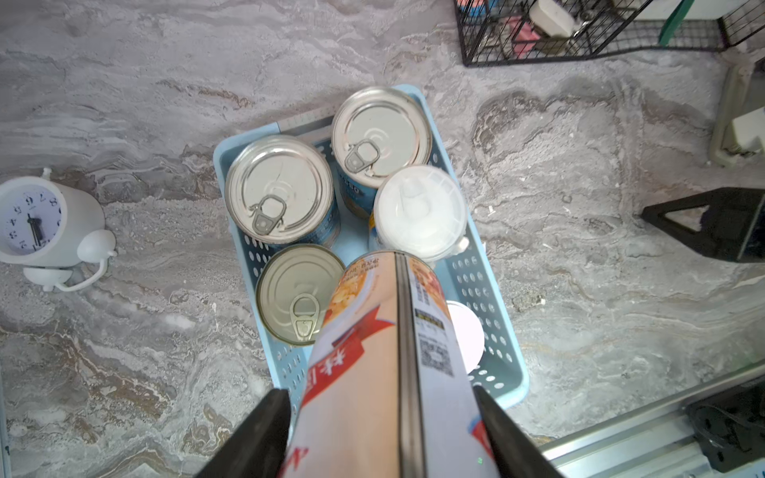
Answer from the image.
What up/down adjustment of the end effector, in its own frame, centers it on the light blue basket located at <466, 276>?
In the gripper's own frame, the vertical correction needed to align with the light blue basket located at <466, 276> is 0.068 meters down.
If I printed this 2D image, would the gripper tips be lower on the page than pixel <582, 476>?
No.
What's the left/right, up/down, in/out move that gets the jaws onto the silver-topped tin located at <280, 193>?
Getting the fingertips onto the silver-topped tin located at <280, 193> requires moving 0.074 meters to the left, 0.027 meters up and 0.137 meters forward.
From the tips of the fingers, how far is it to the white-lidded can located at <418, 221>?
The white-lidded can located at <418, 221> sits 0.106 meters from the gripper's fingertips.
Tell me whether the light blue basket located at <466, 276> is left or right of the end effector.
Horizontally, the light blue basket is offset from the gripper to the right.
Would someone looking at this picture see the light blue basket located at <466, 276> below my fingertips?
No.
